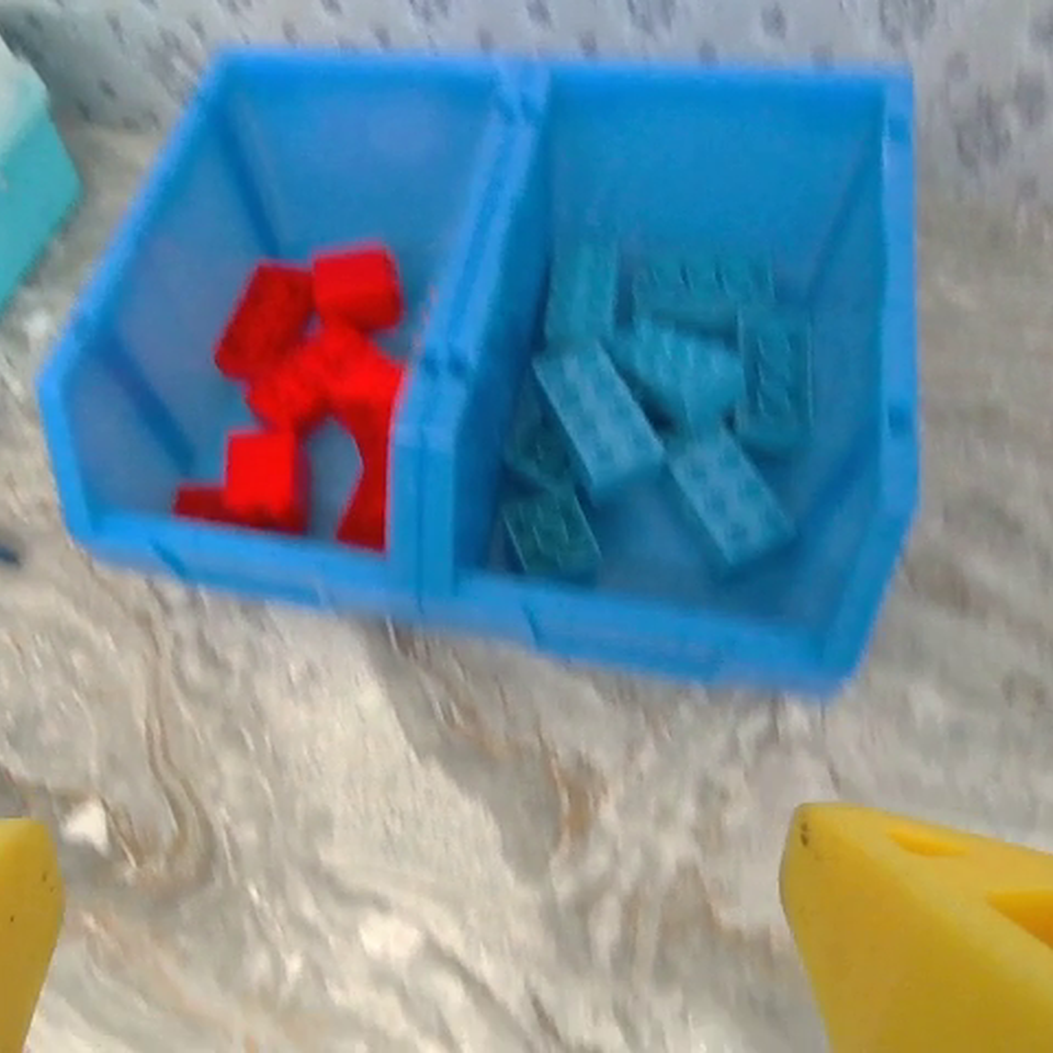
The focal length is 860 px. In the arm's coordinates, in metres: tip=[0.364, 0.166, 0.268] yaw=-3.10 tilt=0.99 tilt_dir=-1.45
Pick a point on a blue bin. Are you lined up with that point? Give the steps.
Blue bin: at (630, 137)
Where the gripper would land if lowered straight down: (513, 978)
Offset right in the image ≈ 0.082 m
Offset up in the image ≈ 0.326 m
Image right, in the arm's axes = (cos(yaw), sin(yaw)) = (cos(-3.10), sin(-3.10)) = (-0.999, -0.042)
Image up, in the arm's axes = (-sin(yaw), cos(yaw)) = (0.042, -0.999)
Move = offset right · image right + offset up · image up = 0.082 · (-0.999, -0.042) + 0.326 · (0.042, -0.999) = (-0.068, -0.329) m
New position = tip + move = (0.364, 0.166) + (-0.068, -0.329) = (0.296, -0.163) m
Distance to move = √((-0.068)² + (-0.329)²) = 0.336 m
Lined up (within 0.02 m)? 0.336 ≥ 0.02, so no
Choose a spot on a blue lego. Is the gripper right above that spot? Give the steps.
Blue lego: at (551, 538)
Where the gripper would land if lowered straight down: (513, 978)
Offset right in the image ≈ 0.030 m
Offset up in the image ≈ 0.164 m
Image right, in the arm's axes = (cos(yaw), sin(yaw)) = (cos(-3.10), sin(-3.10)) = (-0.999, -0.042)
Image up, in the arm's axes = (-sin(yaw), cos(yaw)) = (0.042, -0.999)
Move = offset right · image right + offset up · image up = 0.030 · (-0.999, -0.042) + 0.164 · (0.042, -0.999) = (-0.023, -0.165) m
New position = tip + move = (0.364, 0.166) + (-0.023, -0.165) = (0.341, 0.001) m
Distance to move = √((-0.023)² + (-0.165)²) = 0.167 m
Lined up (within 0.02 m)? 0.167 ≥ 0.02, so no
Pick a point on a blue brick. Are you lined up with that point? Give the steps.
Blue brick: at (615, 448)
Where the gripper would land if lowered straight down: (513, 978)
Offset right in the image ≈ 0.058 m
Offset up in the image ≈ 0.187 m
Image right, in the arm's axes = (cos(yaw), sin(yaw)) = (cos(-3.10), sin(-3.10)) = (-0.999, -0.042)
Image up, in the arm's axes = (-sin(yaw), cos(yaw)) = (0.042, -0.999)
Move = offset right · image right + offset up · image up = 0.058 · (-0.999, -0.042) + 0.187 · (0.042, -0.999) = (-0.050, -0.189) m
New position = tip + move = (0.364, 0.166) + (-0.050, -0.189) = (0.314, -0.023) m
Distance to move = √((-0.050)² + (-0.189)²) = 0.196 m
Lined up (within 0.02 m)? 0.196 ≥ 0.02, so no
